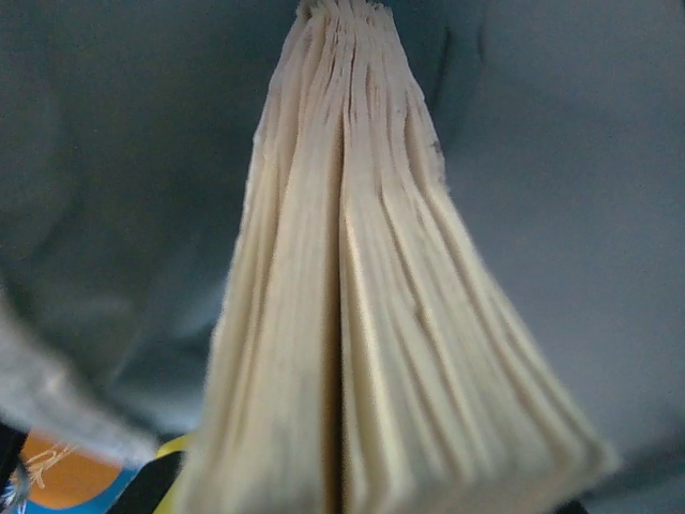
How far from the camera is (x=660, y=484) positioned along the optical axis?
0.673 ft

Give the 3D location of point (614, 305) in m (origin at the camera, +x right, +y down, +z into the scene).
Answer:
(0.142, 0.026, 0.214)

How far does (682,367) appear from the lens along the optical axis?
195 millimetres

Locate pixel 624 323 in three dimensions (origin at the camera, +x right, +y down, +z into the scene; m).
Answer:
(0.146, 0.035, 0.212)

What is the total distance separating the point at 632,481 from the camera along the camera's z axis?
0.706 ft

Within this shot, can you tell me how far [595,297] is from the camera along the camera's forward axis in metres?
0.22

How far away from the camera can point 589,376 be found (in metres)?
0.23

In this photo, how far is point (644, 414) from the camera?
20.9cm

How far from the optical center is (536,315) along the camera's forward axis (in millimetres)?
239

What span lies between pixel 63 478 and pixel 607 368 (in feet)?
2.58

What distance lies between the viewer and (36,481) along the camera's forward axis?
25.34 inches

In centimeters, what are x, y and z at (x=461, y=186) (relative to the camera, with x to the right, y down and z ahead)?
(6.7, -3.7, 23.0)

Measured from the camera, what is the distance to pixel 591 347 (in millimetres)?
225
